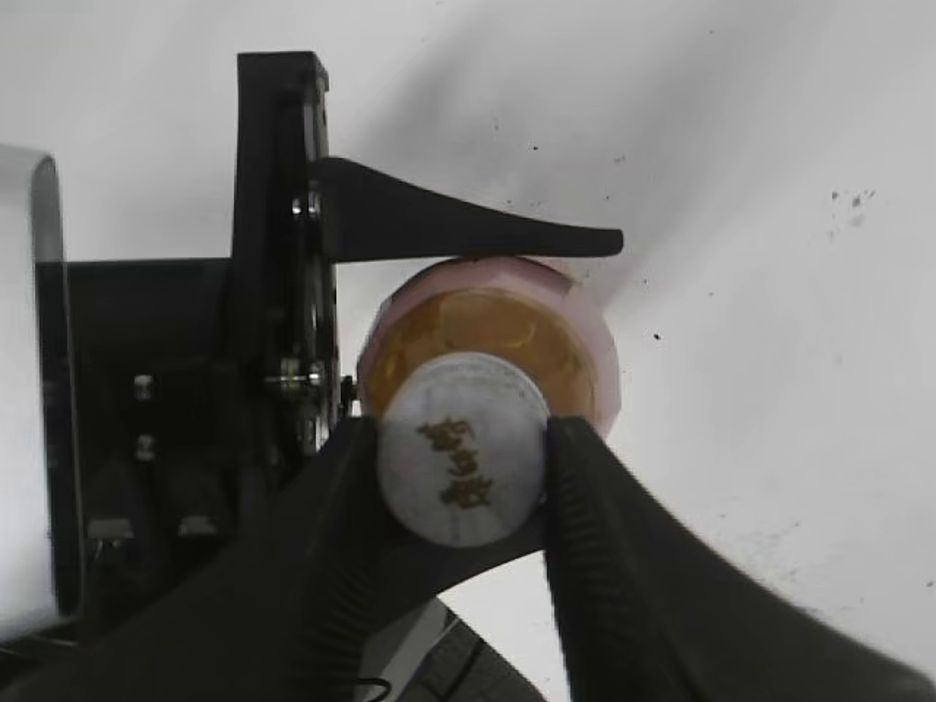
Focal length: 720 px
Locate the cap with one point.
column 465, row 468
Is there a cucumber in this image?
No
